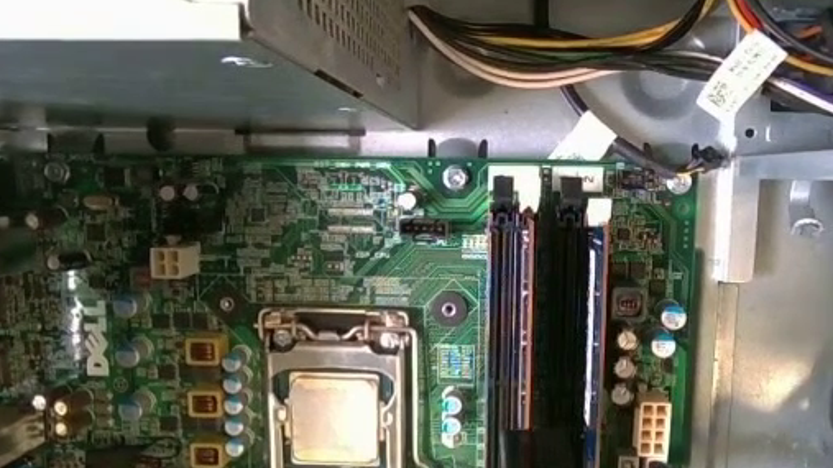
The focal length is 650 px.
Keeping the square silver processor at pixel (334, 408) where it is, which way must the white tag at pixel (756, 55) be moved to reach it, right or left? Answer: Left
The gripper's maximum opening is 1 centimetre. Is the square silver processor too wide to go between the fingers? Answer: Yes
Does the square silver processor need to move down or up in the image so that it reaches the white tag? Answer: Up
